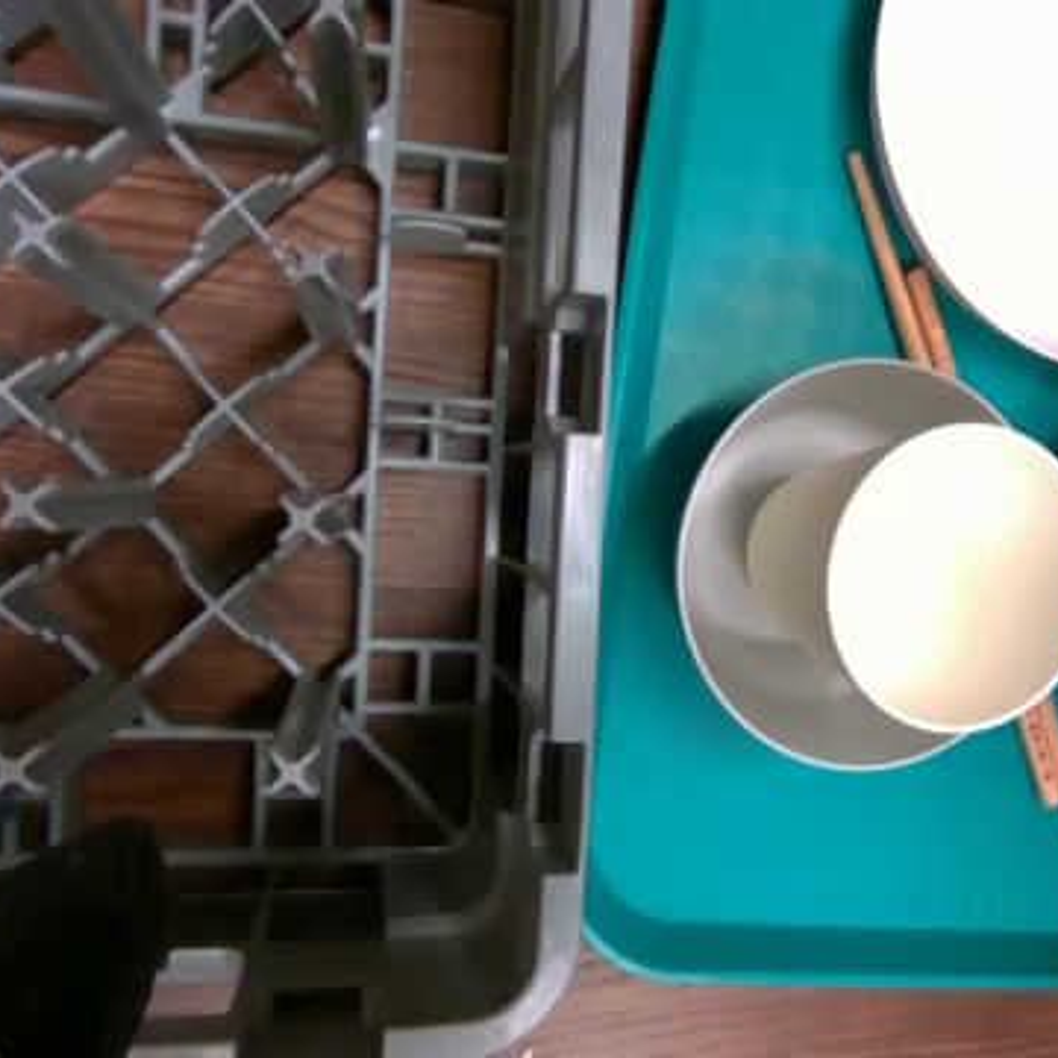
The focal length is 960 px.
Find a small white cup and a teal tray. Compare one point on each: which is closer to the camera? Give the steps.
Small white cup: at (924, 559), depth ≈ 23.6 cm
Teal tray: at (786, 871), depth ≈ 32.6 cm
Depths: 23.6 < 32.6
Closer to the camera: small white cup
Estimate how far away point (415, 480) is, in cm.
28.5
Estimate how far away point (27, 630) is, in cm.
26.6
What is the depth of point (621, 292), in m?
0.289
